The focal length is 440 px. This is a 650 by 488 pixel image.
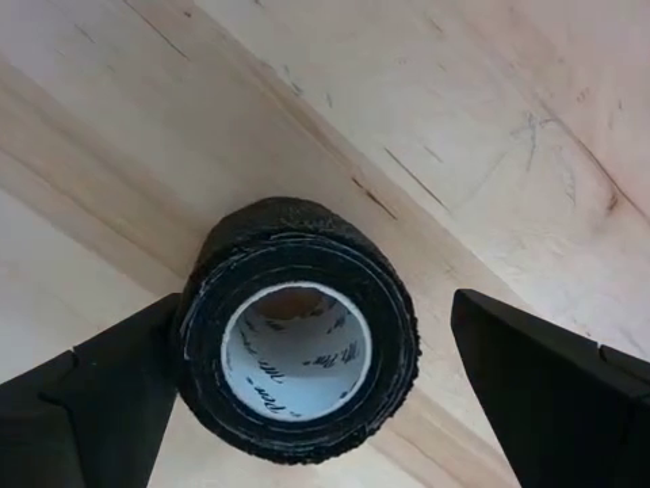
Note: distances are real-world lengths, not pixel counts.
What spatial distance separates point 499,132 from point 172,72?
9.6 cm

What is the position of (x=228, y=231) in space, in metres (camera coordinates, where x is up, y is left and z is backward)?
(0.003, 0.022, -0.099)

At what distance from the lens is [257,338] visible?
11.6cm

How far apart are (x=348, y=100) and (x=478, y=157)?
4.3cm

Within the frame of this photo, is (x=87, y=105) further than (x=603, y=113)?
No

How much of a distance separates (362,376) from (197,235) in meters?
0.067

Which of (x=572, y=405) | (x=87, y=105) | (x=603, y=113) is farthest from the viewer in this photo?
(x=603, y=113)

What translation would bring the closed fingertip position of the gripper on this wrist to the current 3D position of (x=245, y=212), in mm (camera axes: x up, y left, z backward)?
(26, 23, -6)

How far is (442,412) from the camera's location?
0.507 feet

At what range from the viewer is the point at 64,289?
0.415ft

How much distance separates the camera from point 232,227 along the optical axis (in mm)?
103

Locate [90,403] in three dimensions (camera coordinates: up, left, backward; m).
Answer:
(-0.023, 0.033, -0.059)

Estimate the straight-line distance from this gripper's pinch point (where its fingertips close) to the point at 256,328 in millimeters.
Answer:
25

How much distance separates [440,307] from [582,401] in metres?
0.075

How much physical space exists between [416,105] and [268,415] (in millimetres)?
93

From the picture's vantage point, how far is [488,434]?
159mm

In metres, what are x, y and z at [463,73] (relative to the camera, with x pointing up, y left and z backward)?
(0.049, -0.040, -0.129)

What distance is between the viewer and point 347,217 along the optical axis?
13.4 centimetres

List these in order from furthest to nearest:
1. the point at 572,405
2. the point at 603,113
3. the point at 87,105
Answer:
the point at 603,113 → the point at 87,105 → the point at 572,405

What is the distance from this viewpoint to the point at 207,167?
0.408 ft

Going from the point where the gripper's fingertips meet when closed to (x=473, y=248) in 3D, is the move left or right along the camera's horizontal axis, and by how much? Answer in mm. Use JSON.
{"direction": "right", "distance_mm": 44}

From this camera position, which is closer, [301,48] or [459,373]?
[301,48]

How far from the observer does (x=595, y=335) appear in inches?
6.12

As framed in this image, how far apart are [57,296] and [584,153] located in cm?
16.6

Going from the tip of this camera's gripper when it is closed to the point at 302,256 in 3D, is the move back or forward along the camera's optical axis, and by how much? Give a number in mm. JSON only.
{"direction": "back", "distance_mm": 29}

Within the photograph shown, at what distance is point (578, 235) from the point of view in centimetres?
14.6

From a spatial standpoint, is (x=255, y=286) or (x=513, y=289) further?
(x=513, y=289)
